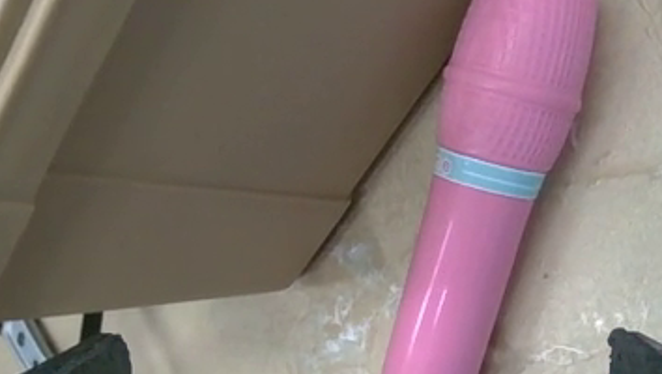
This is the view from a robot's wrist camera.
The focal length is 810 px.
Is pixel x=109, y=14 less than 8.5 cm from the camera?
No.

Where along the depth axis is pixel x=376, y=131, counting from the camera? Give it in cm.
Approx. 30 cm.

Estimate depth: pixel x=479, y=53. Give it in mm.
Approx. 252 mm.

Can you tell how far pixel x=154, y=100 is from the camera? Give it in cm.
Approx. 21 cm.

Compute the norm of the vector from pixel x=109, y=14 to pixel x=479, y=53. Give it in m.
Approx. 0.12 m.

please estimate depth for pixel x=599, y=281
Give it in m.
Approx. 0.26 m.

